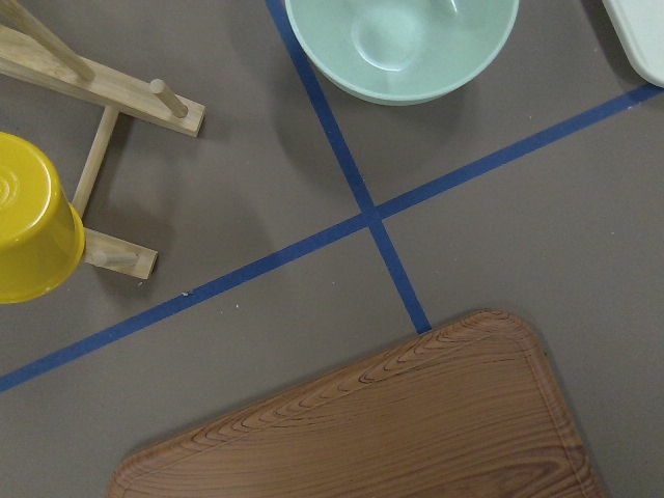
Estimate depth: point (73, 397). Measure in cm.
32.3
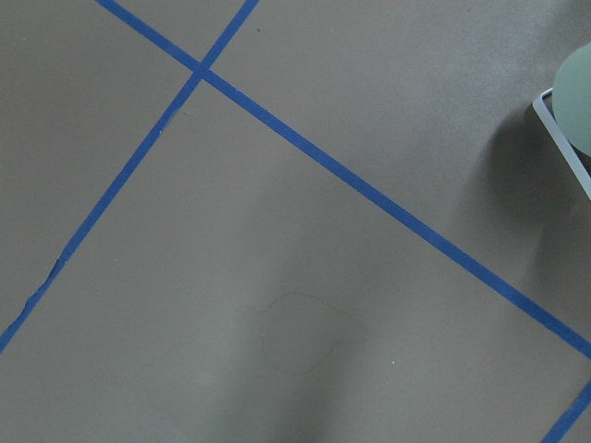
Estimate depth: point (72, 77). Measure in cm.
38.6
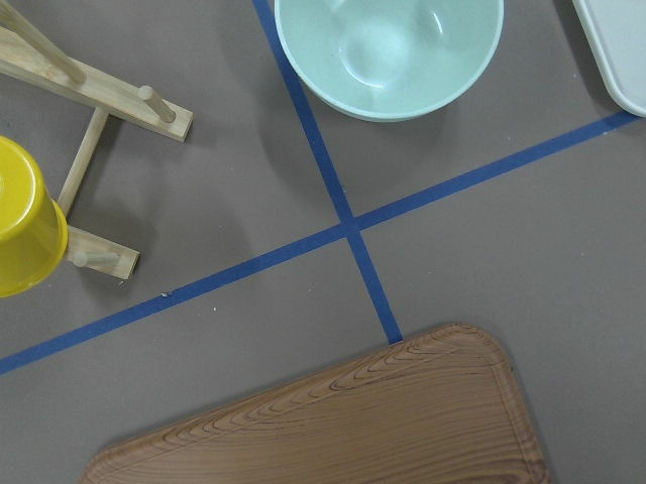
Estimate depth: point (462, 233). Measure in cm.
32.4
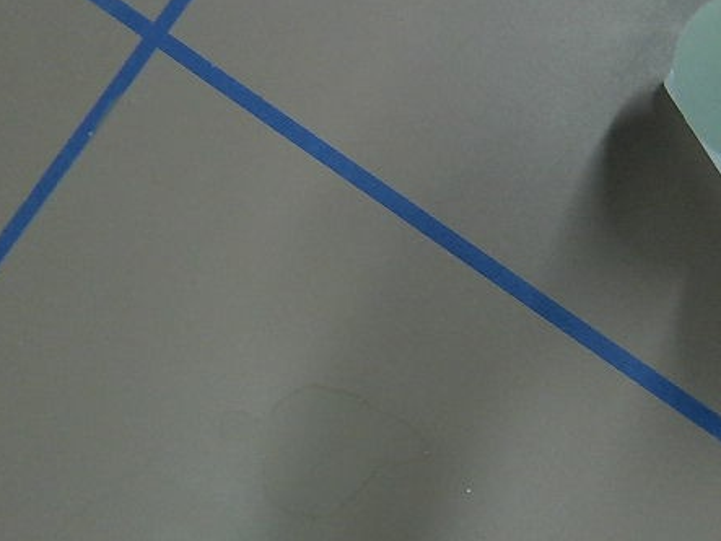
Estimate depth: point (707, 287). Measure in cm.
36.7
